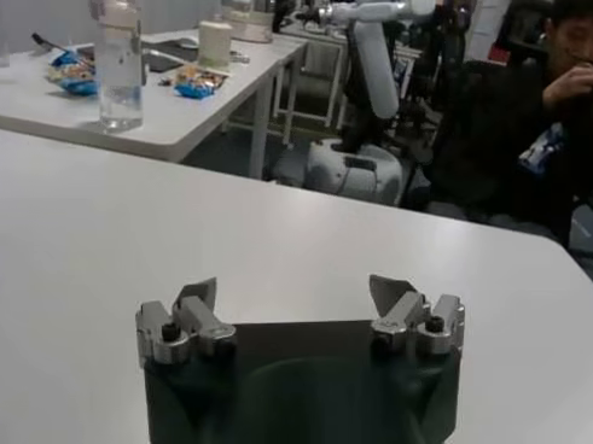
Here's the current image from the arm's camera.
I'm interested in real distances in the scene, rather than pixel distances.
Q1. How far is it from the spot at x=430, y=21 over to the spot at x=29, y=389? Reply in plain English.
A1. Around 193.5 cm, point to point.

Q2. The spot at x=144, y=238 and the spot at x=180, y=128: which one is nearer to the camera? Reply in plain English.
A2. Looks like the spot at x=144, y=238.

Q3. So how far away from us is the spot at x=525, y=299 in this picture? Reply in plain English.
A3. Roughly 41.6 cm.

